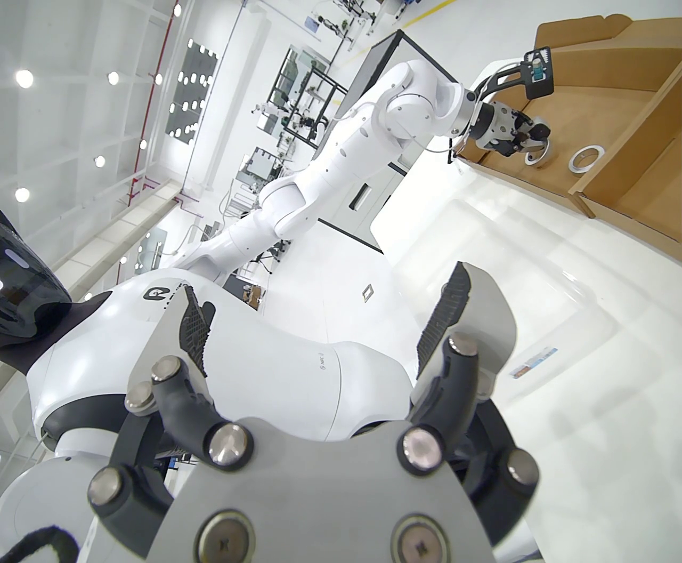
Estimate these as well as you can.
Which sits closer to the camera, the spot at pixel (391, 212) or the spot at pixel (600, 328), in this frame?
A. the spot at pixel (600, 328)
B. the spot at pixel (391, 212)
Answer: A
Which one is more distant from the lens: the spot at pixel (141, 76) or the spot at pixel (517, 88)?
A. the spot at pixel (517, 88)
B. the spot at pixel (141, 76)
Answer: B
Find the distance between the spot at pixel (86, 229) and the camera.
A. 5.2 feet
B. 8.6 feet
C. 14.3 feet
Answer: C
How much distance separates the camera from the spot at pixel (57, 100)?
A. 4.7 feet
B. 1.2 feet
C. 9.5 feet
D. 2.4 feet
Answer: C
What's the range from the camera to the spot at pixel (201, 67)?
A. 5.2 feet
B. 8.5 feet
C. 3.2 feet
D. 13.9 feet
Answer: D
